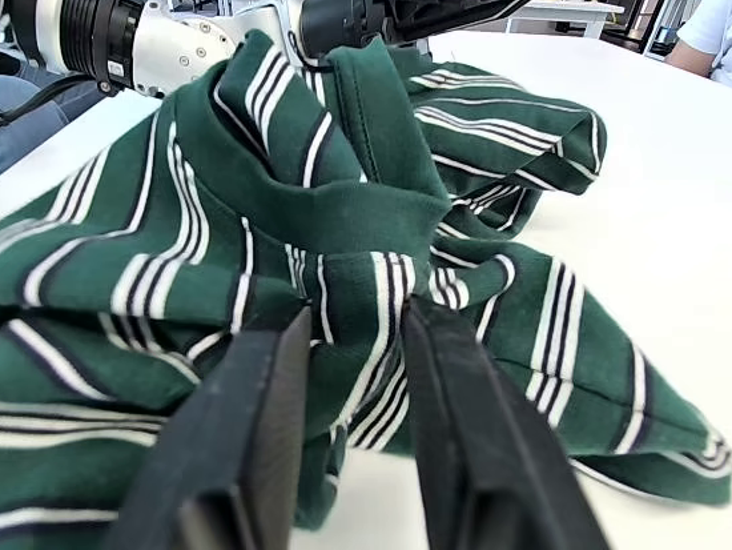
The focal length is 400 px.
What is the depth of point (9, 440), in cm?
9.4
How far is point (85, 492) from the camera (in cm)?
9.1
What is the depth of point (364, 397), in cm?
10.4
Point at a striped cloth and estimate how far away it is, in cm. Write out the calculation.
Location: (265, 216)
Edge pixels: (309, 72), (338, 476)
Span in the image = √((338 - 309)² + (476 - 72)²) = 405 px
Actual span ≈ 12.6 cm
Distance = focal length × actual span / span in the image = 400 × 12.6 / 405 = 12.4 cm
